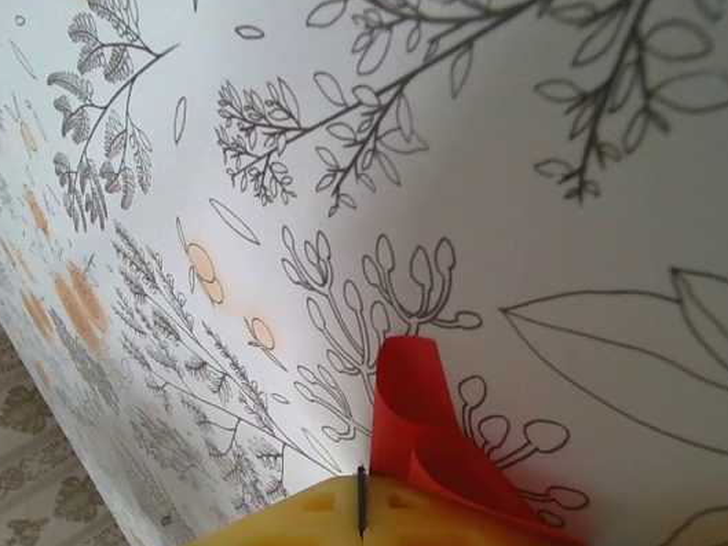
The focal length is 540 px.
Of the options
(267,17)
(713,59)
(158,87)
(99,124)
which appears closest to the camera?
(713,59)

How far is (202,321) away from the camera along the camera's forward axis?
12.2cm

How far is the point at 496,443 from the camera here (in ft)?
0.215

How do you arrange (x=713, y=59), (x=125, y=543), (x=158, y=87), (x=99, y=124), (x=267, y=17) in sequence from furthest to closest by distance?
(x=125, y=543) > (x=99, y=124) > (x=158, y=87) > (x=267, y=17) > (x=713, y=59)

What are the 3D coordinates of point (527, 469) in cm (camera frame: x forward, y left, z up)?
(6.3, -2.0, -2.3)

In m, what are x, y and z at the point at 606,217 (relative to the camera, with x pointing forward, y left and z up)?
(0.044, -0.020, 0.004)

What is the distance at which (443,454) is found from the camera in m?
0.075

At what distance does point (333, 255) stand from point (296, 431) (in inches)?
2.01

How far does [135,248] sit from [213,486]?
0.317ft

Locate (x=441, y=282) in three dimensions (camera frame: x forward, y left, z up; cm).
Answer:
(6.1, -0.9, -0.1)

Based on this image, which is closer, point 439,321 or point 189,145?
point 439,321

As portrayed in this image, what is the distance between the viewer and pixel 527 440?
0.200 ft

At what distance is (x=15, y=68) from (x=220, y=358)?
98 millimetres

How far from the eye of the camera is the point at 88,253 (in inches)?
6.76

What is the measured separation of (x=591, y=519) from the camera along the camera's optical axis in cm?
5.9

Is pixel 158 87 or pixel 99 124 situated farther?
pixel 99 124

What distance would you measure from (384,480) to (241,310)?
4.2 cm

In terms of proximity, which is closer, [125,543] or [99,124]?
[99,124]

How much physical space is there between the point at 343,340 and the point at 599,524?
41mm

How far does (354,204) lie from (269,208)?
0.020m

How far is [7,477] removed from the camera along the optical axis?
2.191 feet

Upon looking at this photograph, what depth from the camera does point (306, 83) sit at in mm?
63

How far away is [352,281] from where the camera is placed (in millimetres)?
73
